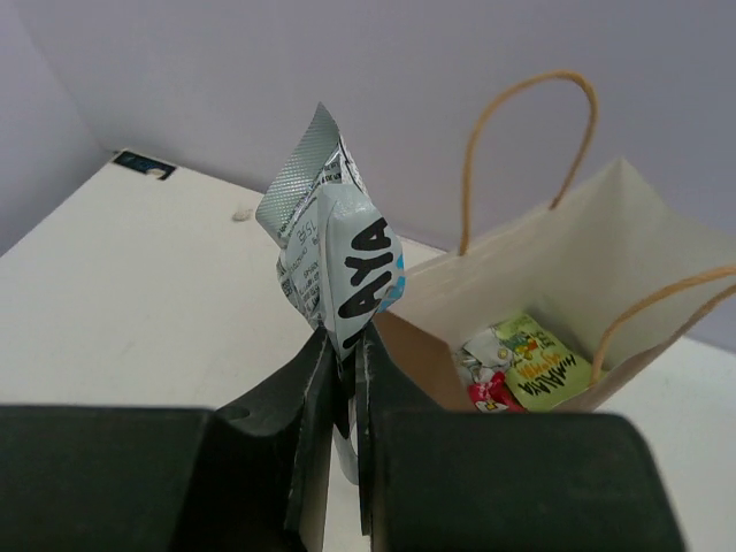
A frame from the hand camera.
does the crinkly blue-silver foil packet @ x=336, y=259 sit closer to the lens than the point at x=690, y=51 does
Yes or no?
yes
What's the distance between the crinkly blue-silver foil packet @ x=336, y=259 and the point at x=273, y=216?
3.7 cm
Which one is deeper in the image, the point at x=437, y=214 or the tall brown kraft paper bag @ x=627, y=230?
the point at x=437, y=214
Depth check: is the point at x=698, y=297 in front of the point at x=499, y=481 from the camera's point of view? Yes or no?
no
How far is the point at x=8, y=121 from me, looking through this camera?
60.9 cm
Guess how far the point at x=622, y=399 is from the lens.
48.6 cm
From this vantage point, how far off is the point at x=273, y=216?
13.5 cm
